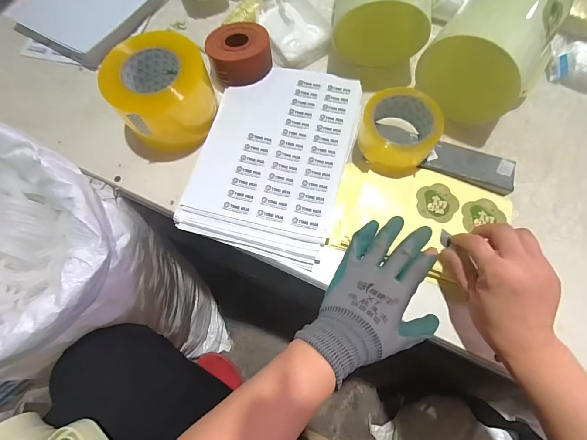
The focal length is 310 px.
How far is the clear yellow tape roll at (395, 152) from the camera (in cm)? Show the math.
Edge pixels: (400, 87), (400, 177)
Actual size ≈ 12.0 cm
Apparent size = 177 - 87 = 90 px
Distance = focal length * actual size / apparent size = 310 * 12.0 / 90 = 41.3 cm
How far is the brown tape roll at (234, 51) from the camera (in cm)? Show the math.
Edge pixels: (205, 51), (271, 51)
Actual size ≈ 10.5 cm
Apparent size = 271 - 205 = 66 px
Distance = focal length * actual size / apparent size = 310 * 10.5 / 66 = 49.3 cm
